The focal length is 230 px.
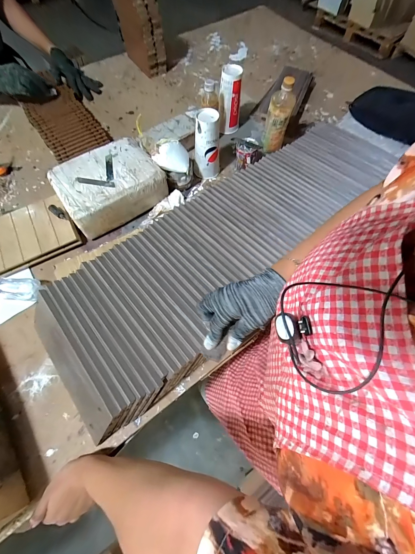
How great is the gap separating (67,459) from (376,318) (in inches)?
21.08

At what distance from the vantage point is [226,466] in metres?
1.081

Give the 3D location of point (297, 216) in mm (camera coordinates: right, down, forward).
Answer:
(207, -140, 529)

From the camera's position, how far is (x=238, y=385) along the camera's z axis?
20.57 inches

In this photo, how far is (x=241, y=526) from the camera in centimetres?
17.0

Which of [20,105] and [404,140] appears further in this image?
[20,105]

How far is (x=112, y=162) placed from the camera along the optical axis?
2.051 ft

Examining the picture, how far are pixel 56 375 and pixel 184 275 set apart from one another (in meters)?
0.343

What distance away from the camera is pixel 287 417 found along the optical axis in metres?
0.197

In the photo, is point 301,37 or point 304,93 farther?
point 301,37

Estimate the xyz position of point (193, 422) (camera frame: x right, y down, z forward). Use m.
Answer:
(-0.074, 0.750, 1.182)

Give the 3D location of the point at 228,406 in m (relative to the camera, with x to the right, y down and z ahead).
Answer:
(0.048, 0.296, 0.524)

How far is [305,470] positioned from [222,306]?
19.9 centimetres

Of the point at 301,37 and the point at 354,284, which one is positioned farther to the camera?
the point at 301,37

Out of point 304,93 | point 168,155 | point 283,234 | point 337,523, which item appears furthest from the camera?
point 304,93

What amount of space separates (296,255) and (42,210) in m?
0.673

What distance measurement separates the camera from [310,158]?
620mm

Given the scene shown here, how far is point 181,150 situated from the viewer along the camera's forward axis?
2.129ft

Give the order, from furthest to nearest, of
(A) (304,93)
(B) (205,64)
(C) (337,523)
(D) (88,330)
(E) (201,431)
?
(E) (201,431) > (B) (205,64) > (A) (304,93) > (D) (88,330) > (C) (337,523)

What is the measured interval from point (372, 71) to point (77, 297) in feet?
4.708

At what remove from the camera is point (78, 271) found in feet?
1.588

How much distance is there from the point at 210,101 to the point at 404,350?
823 mm

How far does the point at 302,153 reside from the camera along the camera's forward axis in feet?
2.065
